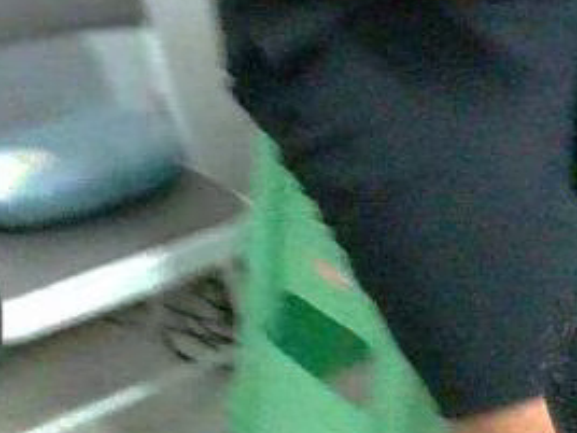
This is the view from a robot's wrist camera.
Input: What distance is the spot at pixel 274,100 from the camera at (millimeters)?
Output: 707mm
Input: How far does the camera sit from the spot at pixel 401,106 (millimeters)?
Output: 636mm
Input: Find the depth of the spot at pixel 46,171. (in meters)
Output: 0.967m
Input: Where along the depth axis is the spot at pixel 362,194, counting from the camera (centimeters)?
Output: 64.2cm
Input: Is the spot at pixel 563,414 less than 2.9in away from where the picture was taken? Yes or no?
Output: no
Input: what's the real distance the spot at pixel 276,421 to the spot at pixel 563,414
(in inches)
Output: 36.2in
